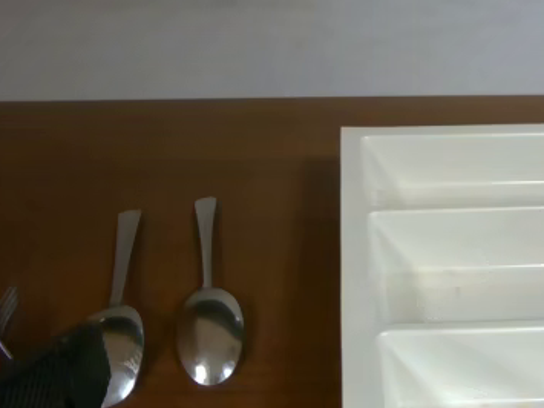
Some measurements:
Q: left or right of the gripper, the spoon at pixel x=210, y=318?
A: Left
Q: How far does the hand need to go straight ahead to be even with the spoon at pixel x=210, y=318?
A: 6.3 inches
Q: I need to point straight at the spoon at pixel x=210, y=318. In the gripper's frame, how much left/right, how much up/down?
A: Left 3.3 inches and down 5.5 inches
